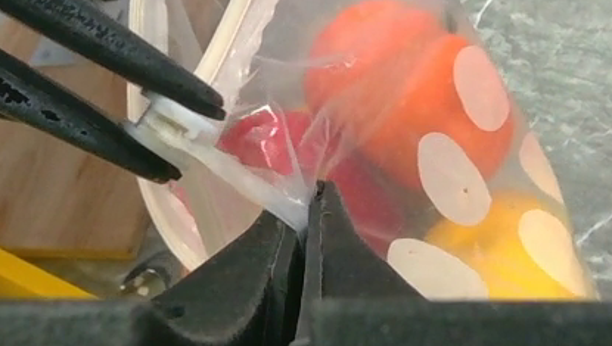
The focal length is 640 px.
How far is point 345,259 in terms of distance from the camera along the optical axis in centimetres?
9.6

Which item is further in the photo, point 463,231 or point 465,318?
point 463,231

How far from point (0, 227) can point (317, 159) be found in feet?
1.192

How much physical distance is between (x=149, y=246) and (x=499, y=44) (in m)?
0.280

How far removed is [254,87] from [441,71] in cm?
7.4

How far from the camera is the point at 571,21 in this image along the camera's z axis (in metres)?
0.452

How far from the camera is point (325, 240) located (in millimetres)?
104

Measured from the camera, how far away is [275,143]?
141 millimetres

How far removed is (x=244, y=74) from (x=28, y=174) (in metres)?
0.389

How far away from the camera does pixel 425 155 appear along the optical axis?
0.181 metres

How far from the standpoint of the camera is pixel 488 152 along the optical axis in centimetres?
20.1

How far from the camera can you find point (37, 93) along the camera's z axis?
0.334ft

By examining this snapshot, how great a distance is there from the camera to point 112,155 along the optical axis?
111 mm

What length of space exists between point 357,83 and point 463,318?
139mm

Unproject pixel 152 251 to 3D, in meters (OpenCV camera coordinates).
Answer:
(-0.097, 0.049, 0.417)

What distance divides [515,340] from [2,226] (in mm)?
469

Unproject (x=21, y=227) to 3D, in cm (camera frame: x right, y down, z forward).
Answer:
(-19.0, 3.6, 44.2)

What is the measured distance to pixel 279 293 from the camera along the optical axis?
86 mm

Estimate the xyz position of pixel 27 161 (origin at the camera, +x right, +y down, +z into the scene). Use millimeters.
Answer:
(-204, -10, 480)
